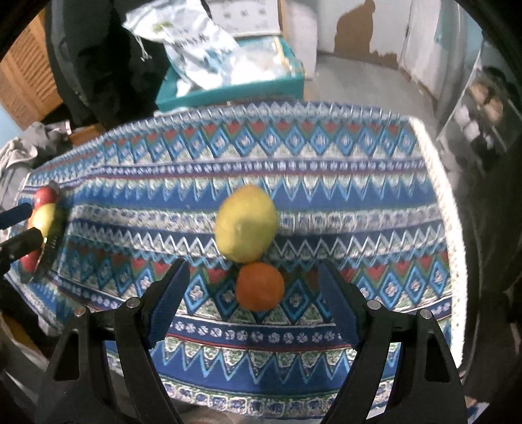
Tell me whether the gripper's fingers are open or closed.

The gripper's fingers are open.

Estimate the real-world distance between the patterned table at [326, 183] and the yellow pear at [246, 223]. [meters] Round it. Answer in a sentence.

The yellow pear at [246, 223] lies at a distance from the patterned table at [326, 183] of about 0.13 metres.

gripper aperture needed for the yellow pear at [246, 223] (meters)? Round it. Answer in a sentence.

The yellow pear at [246, 223] measures 0.06 metres across.

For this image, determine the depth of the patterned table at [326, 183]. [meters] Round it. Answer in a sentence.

From the viewpoint of this photo, the patterned table at [326, 183] is 0.24 metres away.

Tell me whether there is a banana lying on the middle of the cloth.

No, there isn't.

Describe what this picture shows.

A robot gripper's dark fingers reach over a surface covered with a patterned blue, white and red cloth, on which a yellowish-green fruit and a small orange fruit sit close together, with other household items around the edges.

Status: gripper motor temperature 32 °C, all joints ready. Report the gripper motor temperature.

32 °C

